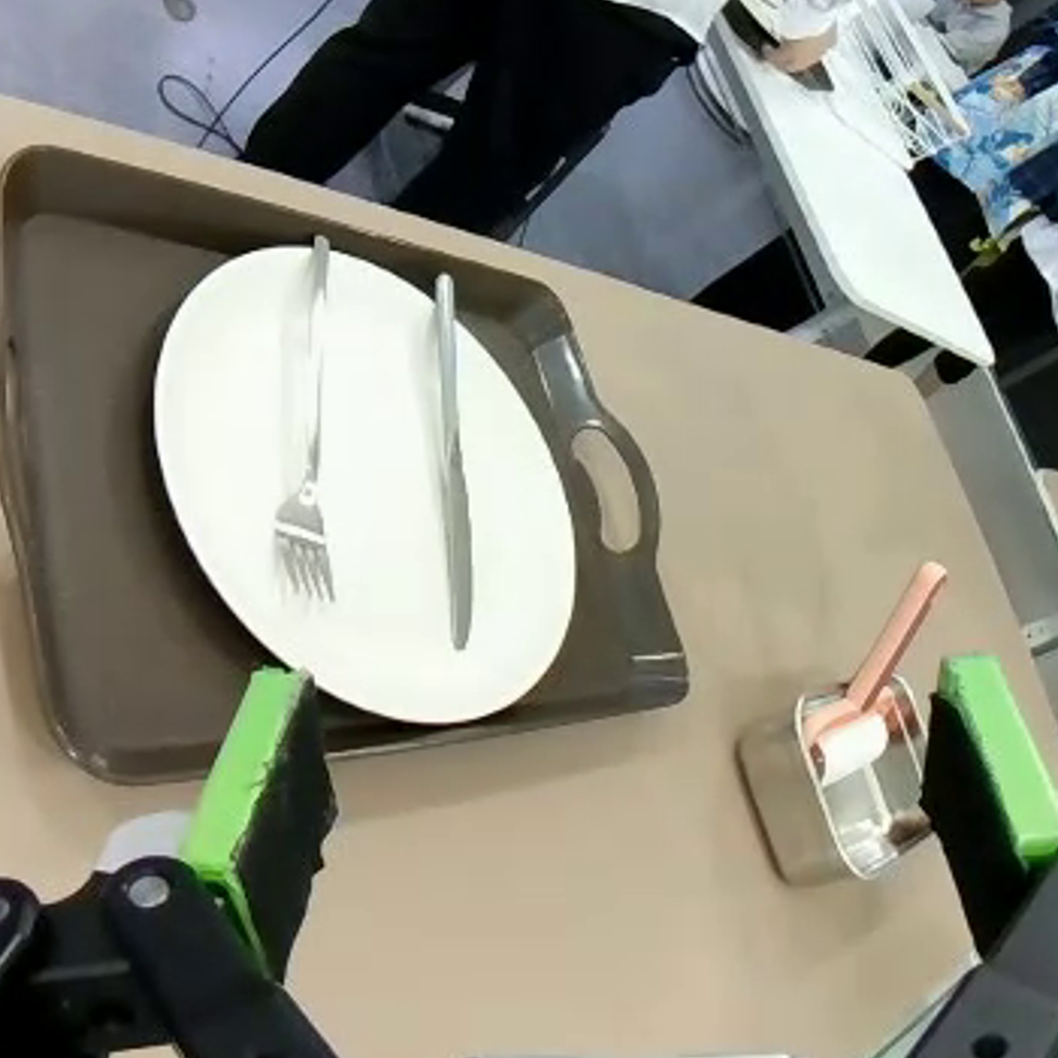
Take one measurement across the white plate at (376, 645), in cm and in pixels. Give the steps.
True span: about 25.3 cm
Edges: (213, 272), (513, 701)
Apparent span = sqrt((513 - 213)^2 + (701 - 272)^2) = 523 px
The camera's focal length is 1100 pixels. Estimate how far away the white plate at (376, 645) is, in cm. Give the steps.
Depth = focal length * true span / apparent span = 1100 * 25.3 / 523 = 53.2 cm
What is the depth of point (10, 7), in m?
1.399
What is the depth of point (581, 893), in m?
0.517
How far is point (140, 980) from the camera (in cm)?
8.3
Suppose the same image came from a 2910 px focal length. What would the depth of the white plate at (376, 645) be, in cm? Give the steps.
Depth = focal length * true span / apparent span = 2910 * 25.3 / 523 = 140.8 cm
